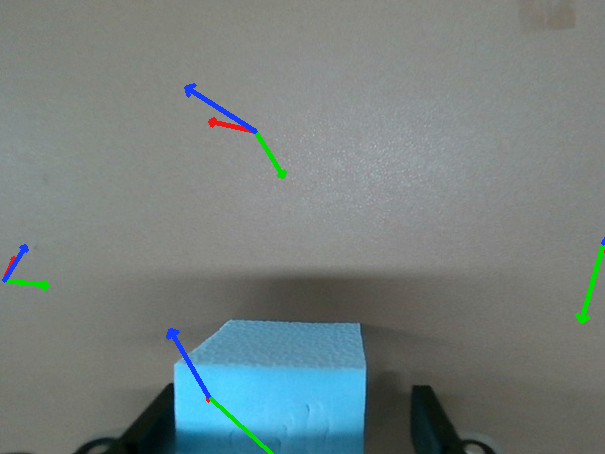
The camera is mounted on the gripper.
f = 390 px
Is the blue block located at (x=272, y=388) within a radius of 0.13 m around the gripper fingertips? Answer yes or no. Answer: yes
